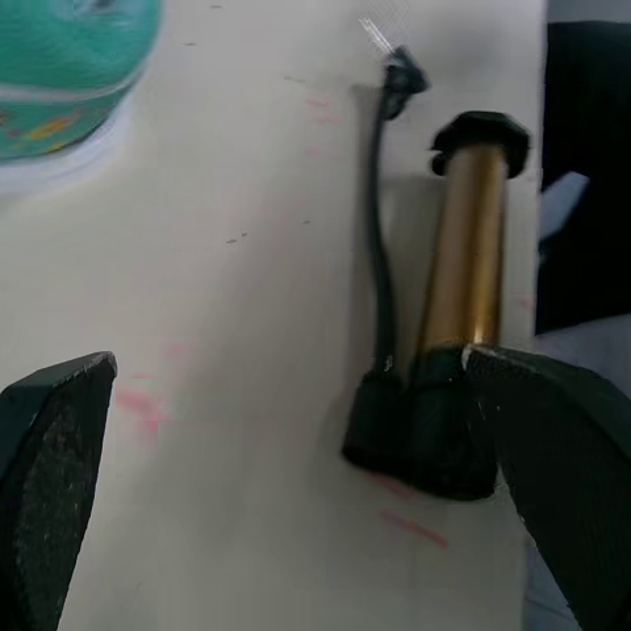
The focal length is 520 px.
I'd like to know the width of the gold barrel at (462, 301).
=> Just about 2.4 centimetres.
